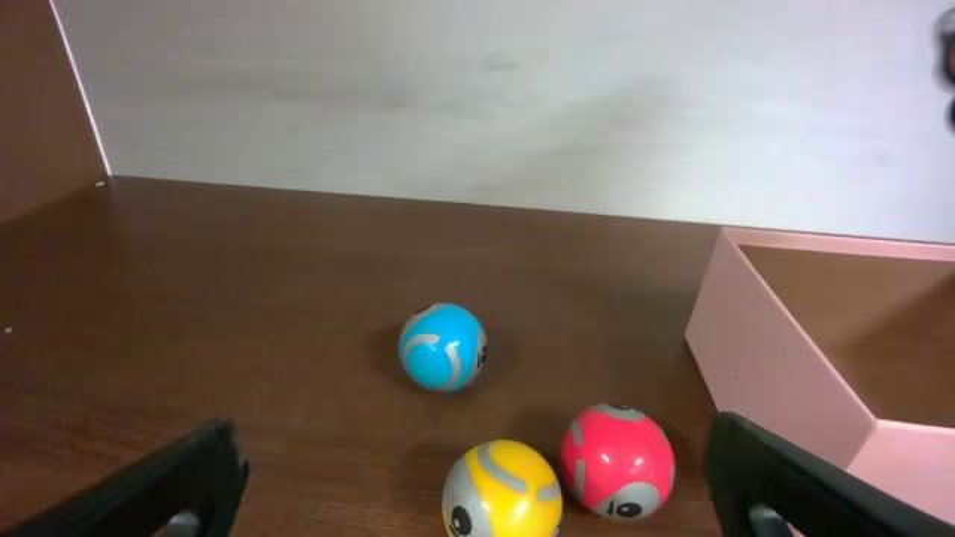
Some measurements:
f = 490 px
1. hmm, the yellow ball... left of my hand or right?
Right
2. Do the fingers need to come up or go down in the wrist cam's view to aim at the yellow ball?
Down
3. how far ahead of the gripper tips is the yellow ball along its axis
Around 83 millimetres
